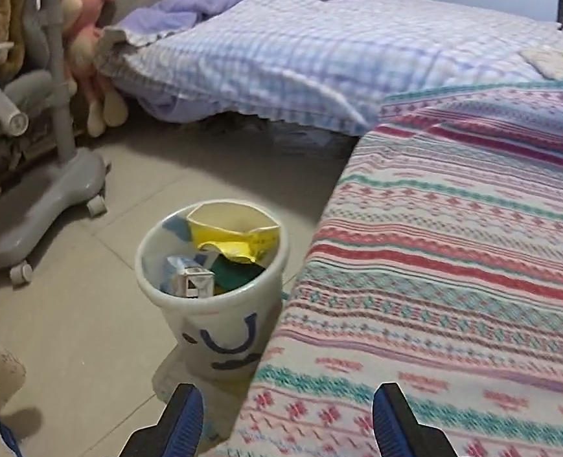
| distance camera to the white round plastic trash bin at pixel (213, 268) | 17.2 inches |
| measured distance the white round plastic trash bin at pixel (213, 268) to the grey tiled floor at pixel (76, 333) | 21.4 inches |
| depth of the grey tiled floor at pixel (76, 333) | 30.7 inches |
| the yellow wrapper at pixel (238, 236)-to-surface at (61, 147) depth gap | 24.0 inches |
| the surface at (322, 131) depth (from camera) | 46.8 inches |
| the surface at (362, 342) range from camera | 11.9 inches |
